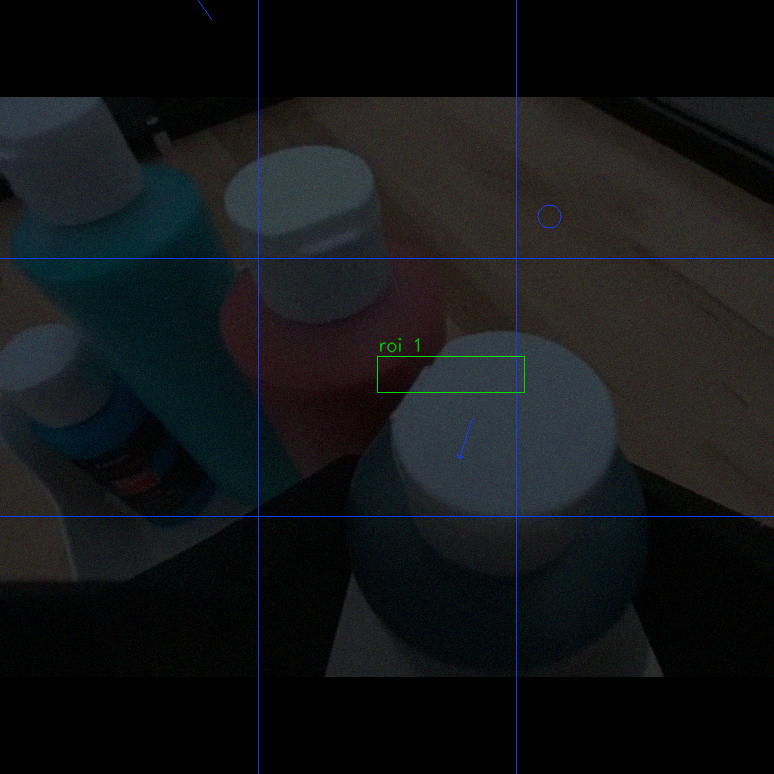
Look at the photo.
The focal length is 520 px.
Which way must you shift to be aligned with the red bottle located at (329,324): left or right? Left
